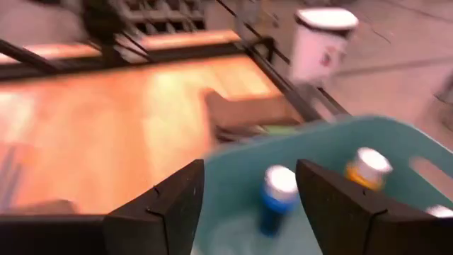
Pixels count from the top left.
Do we move right or left to line up with the blue bottle at pixel [277, 195]?
Answer:
right
The blue bottle at pixel [277, 195] - up or down from the tool axis in the wrist image?
Answer:
down
What depth would a depth sensor at the camera report for the blue bottle at pixel [277, 195], in inches? Round it. Write numbers in words.
Answer:
nine inches
